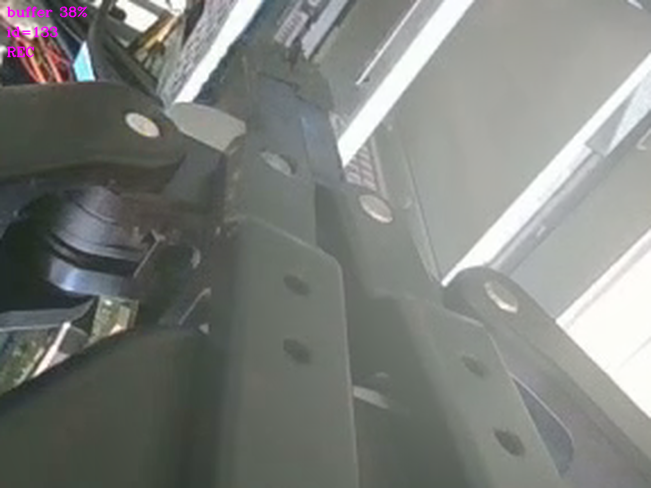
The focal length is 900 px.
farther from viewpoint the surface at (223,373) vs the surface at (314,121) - The surface at (314,121)
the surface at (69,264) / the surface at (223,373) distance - 4 cm
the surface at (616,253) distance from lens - 22 cm
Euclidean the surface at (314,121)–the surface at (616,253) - 10 cm
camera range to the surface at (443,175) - 31 cm
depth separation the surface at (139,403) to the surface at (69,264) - 3 cm
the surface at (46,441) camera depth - 7 cm
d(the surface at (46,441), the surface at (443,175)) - 25 cm
